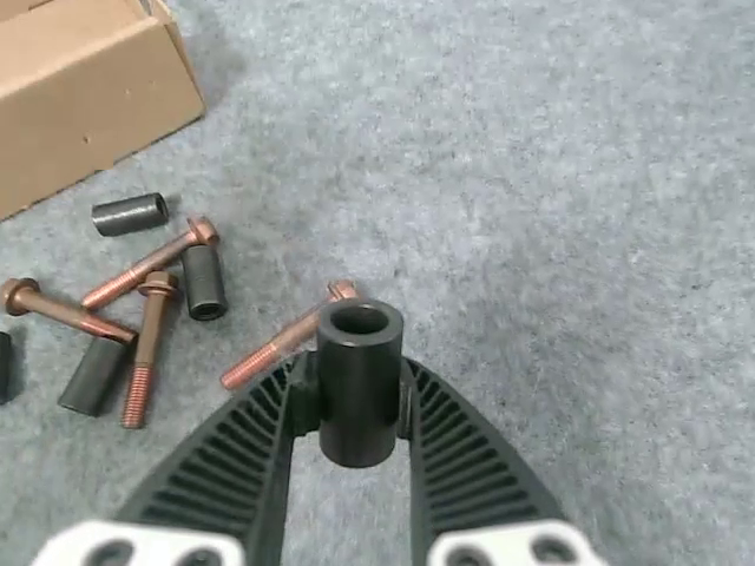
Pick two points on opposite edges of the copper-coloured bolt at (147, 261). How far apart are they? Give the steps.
Actual span ≈ 7.3 cm
Edge pixels: (84, 298), (212, 225)
Span in pixels = √((212 − 84)² + (298 − 225)²) = 147 px
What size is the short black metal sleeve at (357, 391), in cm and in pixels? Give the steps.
Actual span ≈ 4.1 cm
Edge pixels: (355, 467), (360, 300)
Span in pixels = √((360 − 355)² + (467 − 300)²) = 167 px
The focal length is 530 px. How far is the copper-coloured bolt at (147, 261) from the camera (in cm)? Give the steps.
Distance = focal length × actual span / span in pixels = 530 × 7.3 / 147 = 26.3 cm
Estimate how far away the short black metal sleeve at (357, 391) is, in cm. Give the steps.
Distance = focal length × actual span / span in pixels = 530 × 4.1 / 167 = 13.0 cm
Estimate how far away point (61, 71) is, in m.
0.26
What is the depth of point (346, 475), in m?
0.23
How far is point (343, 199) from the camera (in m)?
0.30
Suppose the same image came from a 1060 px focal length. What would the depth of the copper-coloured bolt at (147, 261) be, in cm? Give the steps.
Distance = focal length × actual span / span in pixels = 1060 × 7.3 / 147 = 52.6 cm
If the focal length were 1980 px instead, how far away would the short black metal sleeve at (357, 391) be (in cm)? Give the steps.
Distance = focal length × actual span / span in pixels = 1980 × 4.1 / 167 = 48.6 cm
